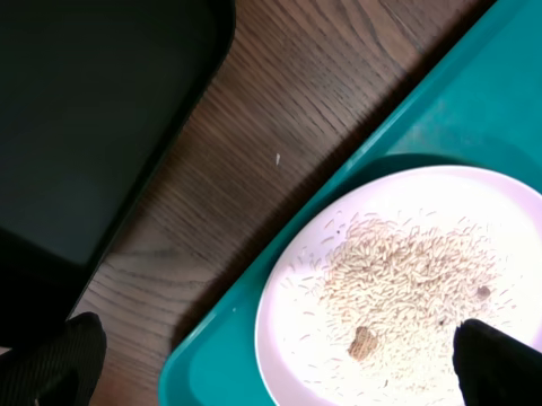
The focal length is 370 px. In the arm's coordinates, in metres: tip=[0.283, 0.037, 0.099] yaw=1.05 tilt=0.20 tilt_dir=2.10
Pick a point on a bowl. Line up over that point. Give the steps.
Bowl: pixel (464, 192)
Going straight down, the gripper lands at: (261, 210)
Offset right in the image ~ 0.105 m
Offset up in the image ~ 0.013 m
Image right, in the arm's axes = (cos(yaw), sin(yaw)) = (cos(1.05), sin(1.05)) = (0.498, 0.867)
Image up, in the arm's axes = (-sin(yaw), cos(yaw)) = (-0.867, 0.498)
Move = offset right * image right + offset up * image up = 0.105 * (0.498, 0.867) + 0.013 * (-0.867, 0.498) = (0.041, 0.098) m
Goal = tip + move = (0.283, 0.037) + (0.041, 0.098) = (0.324, 0.135) m
Distance to move = sqrt(0.041**2 + 0.098**2) = 0.106 m
Already lined up (within 0.02 m)? 0.106 >= 0.02, so no
